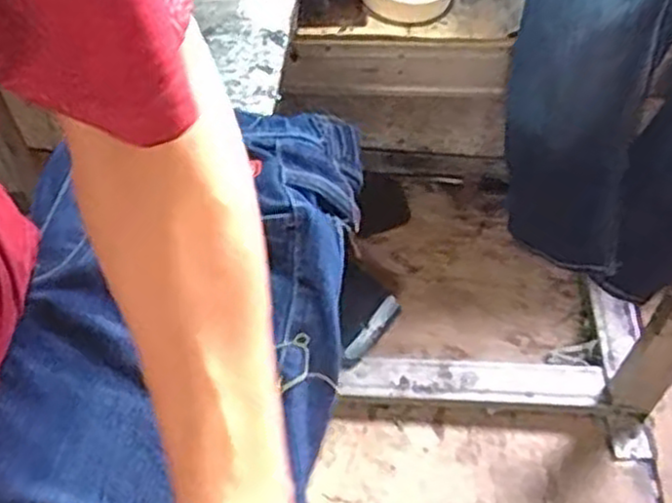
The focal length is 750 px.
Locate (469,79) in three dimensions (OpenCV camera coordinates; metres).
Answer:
(0.132, -0.172, 0.741)

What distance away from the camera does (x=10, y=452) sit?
1.430ft

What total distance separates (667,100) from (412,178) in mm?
871

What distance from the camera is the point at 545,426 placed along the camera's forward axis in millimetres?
1347

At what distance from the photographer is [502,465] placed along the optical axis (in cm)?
131.9

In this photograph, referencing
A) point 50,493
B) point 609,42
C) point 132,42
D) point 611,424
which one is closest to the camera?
point 132,42

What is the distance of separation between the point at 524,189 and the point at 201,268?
552mm

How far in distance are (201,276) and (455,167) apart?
1.262 m

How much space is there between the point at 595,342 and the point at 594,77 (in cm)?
82.0

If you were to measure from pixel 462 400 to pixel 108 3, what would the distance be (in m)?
1.207

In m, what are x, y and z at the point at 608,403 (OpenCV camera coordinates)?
(0.454, 0.248, 1.338)

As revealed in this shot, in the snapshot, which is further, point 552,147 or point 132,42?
point 552,147

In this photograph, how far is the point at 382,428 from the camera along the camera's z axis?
1.345 metres

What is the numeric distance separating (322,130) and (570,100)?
277mm

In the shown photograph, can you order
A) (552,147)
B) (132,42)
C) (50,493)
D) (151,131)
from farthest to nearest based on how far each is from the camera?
(552,147) → (50,493) → (151,131) → (132,42)

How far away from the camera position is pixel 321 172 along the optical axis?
503 mm

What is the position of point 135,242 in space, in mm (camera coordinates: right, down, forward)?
(-93, -5, 342)

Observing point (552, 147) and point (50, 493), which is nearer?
point (50, 493)

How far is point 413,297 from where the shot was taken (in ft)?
4.898

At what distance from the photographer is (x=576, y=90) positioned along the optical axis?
68.1cm

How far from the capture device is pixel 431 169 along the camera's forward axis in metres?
1.566

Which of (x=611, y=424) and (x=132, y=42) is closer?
(x=132, y=42)

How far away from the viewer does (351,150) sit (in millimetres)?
539
